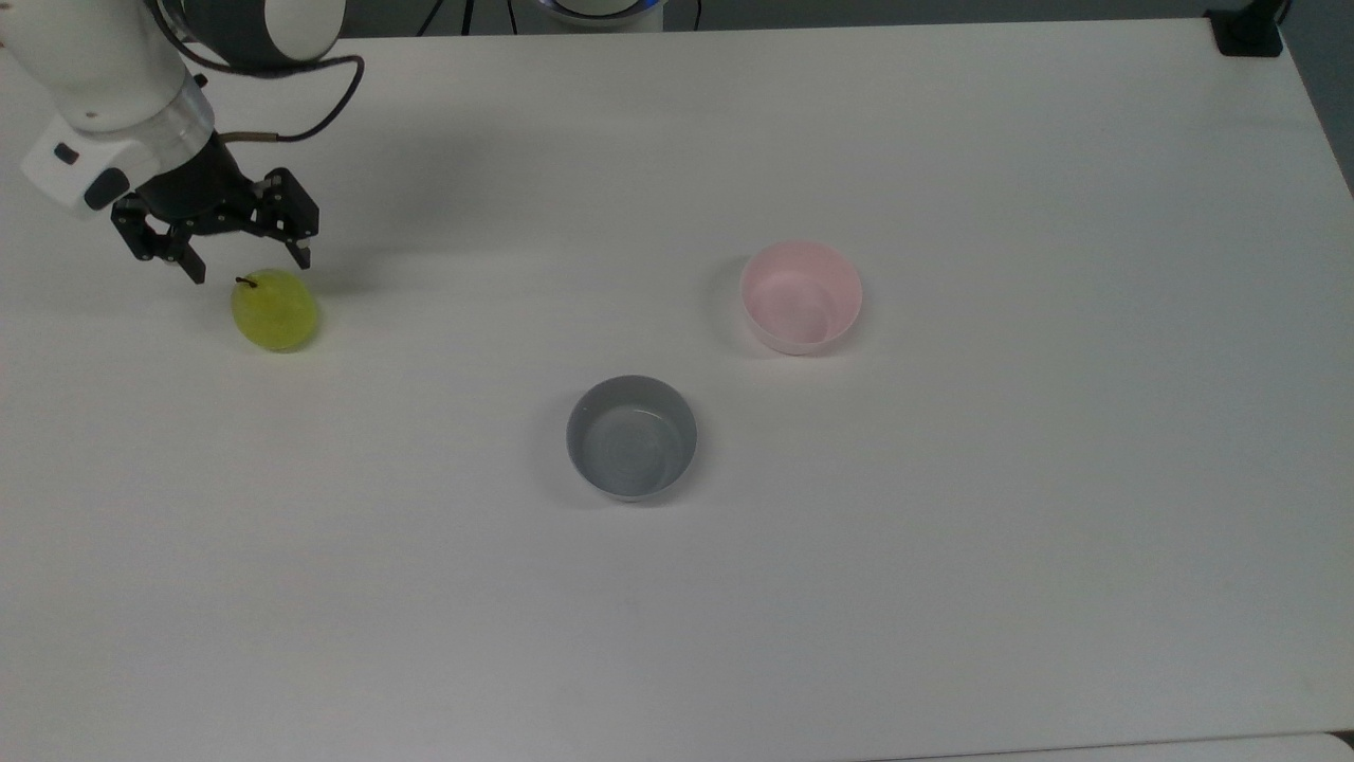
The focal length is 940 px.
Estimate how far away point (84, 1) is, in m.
0.56
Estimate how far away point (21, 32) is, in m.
0.55
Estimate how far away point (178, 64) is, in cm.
64.8
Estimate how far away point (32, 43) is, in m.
0.56
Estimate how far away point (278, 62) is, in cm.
60.2
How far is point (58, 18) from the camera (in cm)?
55.4
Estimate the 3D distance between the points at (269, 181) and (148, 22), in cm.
16.3
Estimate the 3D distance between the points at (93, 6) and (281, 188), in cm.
20.3
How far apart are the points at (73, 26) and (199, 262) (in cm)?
29.7
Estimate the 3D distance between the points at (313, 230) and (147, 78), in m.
0.19
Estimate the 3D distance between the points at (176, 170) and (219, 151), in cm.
3.8
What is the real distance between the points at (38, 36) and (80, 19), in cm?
2.6
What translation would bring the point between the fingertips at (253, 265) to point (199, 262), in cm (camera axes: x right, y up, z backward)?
-4.4, 0.1, 0.8
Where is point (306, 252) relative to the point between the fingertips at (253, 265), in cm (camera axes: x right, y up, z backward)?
5.4, 0.9, 1.7
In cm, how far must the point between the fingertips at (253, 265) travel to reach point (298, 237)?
6.8
